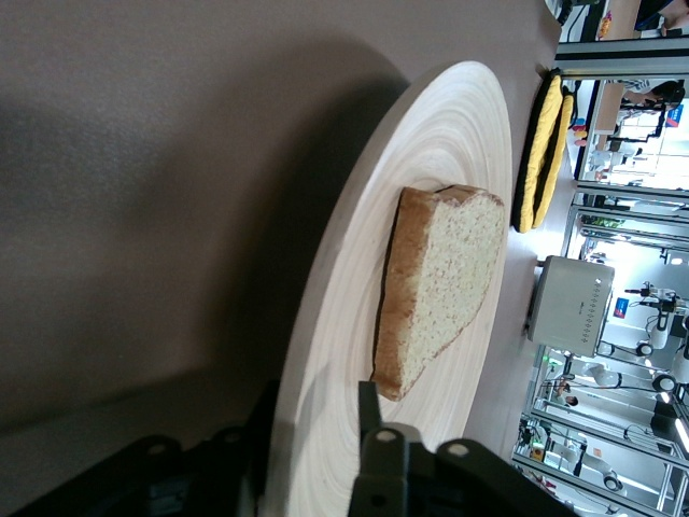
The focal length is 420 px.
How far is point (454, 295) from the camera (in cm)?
27.6
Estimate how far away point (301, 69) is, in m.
0.165
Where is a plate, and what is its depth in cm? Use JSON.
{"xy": [440, 163], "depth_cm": 23.1}
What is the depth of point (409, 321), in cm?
22.5
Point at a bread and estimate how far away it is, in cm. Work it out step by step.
Location: (436, 284)
Endpoints: (411, 388), (460, 185)
Apparent size = sqrt((460 - 411)**2 + (388 - 185)**2) = 209 px
Real size ~ 12.6 cm
Distance = focal length * real size / apparent size = 420 * 12.6 / 209 = 25.3 cm
